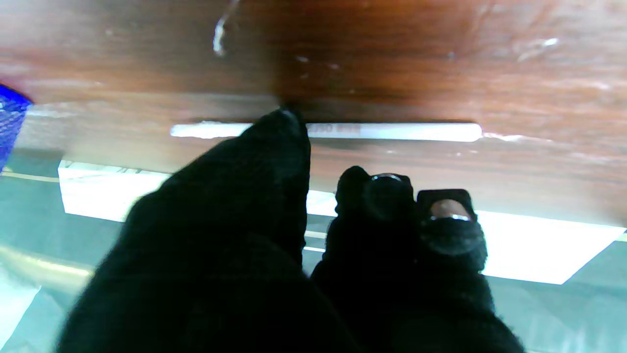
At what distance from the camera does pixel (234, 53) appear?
approx. 77 mm
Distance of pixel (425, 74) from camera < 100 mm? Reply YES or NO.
YES
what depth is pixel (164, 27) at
approx. 71 mm
